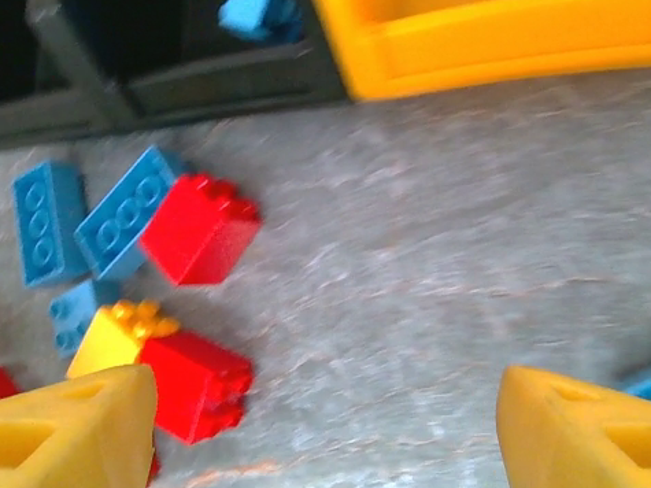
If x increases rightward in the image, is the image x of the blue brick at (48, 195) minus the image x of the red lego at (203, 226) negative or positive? negative
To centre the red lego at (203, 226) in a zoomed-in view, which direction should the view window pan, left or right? left
